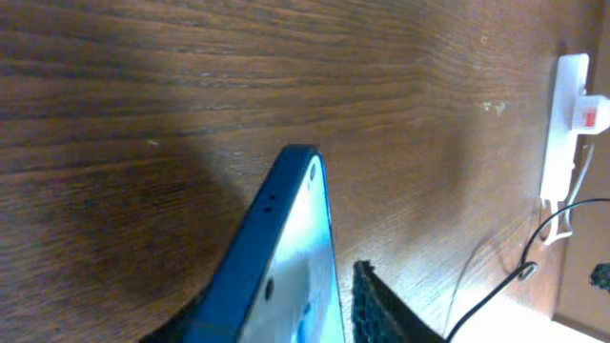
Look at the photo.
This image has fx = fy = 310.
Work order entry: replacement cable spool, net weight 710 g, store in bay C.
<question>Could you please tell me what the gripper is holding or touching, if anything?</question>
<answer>It appears to hold a blue-edged, phone-like object.</answer>
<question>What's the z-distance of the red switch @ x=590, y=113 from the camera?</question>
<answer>39.6cm</answer>
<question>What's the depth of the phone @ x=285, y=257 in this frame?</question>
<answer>6.9cm</answer>
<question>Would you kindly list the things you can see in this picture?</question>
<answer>I can see a wood-grain surface, a blue-edged object that looks like a phone, a white power strip with a red part, cables, and a dark ridged shape near the bottom.</answer>
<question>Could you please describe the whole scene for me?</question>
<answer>A brown wood-grain surface fills most of the view, with a blurry, glossy, dark-blue-edged object that looks like a phone close to the camera at the bottom. At the right edge there is a white power strip with something red on it, and a dark cable runs nearby.</answer>
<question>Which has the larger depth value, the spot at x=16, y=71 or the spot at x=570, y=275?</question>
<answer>the spot at x=570, y=275</answer>
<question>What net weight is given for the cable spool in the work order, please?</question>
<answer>710 g</answer>
